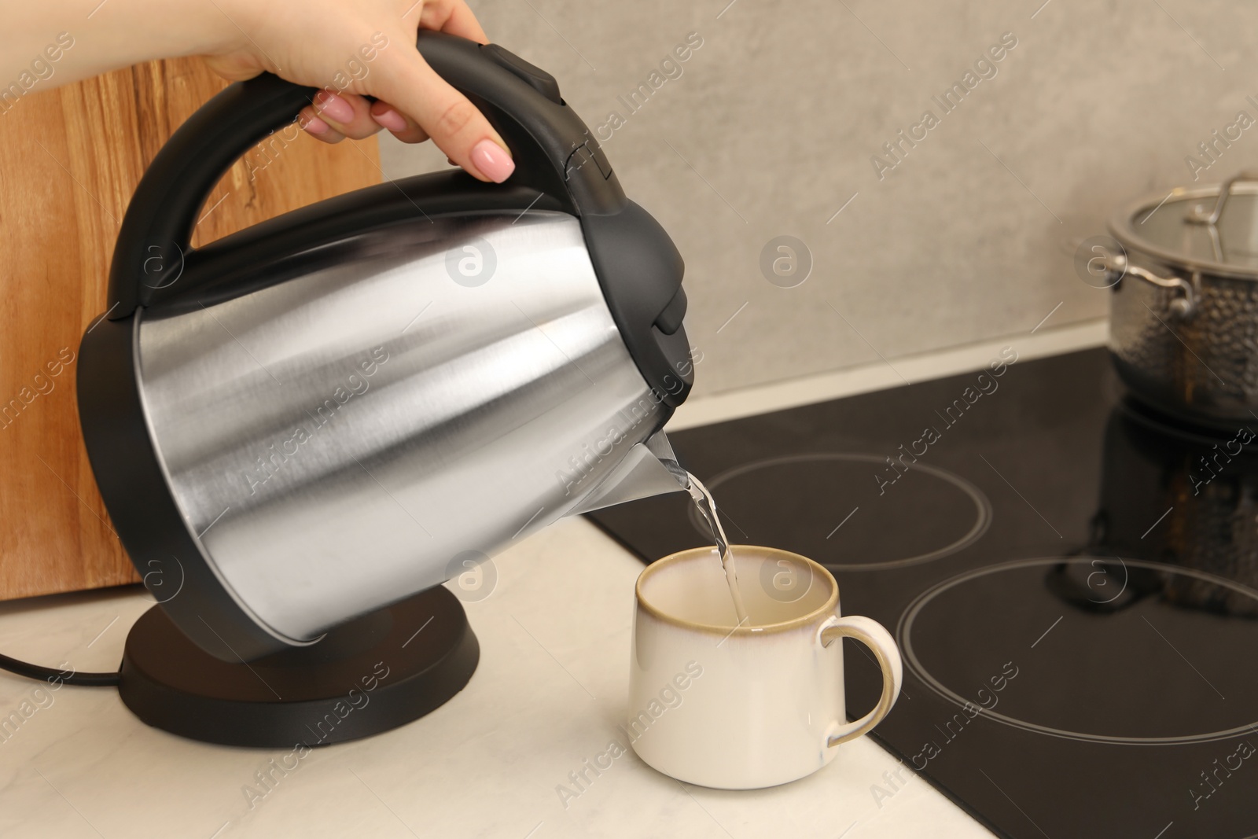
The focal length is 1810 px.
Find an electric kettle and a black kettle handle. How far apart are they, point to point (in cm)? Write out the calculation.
Electric kettle: at (375, 369), depth ≈ 68.1 cm
Black kettle handle: at (281, 102), depth ≈ 69.2 cm
Gap across the image ≈ 10.9 cm
Depth gap = 69.2 − 68.1 = 1.1 cm
Straight-line distance = √(gap across the image² + depth gap²) = √(10.9² + 1.1²) = 11.0 cm
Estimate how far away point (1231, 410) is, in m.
1.066
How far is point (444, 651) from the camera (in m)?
0.809
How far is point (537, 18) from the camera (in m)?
1.016
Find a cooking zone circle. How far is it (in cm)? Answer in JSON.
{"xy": [848, 511], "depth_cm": 100.1}
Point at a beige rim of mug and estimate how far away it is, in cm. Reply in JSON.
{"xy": [740, 631], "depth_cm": 70.2}
